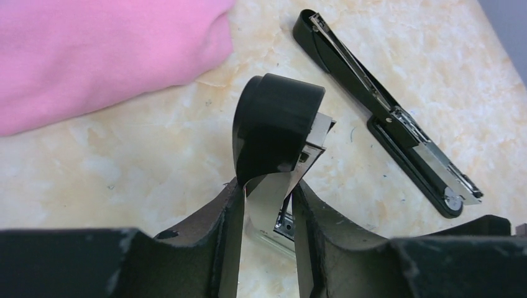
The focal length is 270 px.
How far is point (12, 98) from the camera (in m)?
0.16
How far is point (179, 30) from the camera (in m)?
0.20
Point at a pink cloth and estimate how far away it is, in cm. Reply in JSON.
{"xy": [92, 52], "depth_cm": 17.4}
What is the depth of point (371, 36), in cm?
34.4
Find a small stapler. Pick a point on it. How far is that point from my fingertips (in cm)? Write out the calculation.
Where the fingertips would meet: at (267, 184), depth ≈ 14.9 cm
Small stapler: at (450, 192), depth ≈ 31.2 cm
Forward = object depth - fingertip depth = 31.2 - 14.9 = 16.3 cm
Right of the fingertips ≈ 21.5 cm
Down from the fingertips ≈ 3.1 cm
Total distance = √(forward² + right² + down²) = √(16.3² + 21.5² + 3.1²) = 27.2 cm
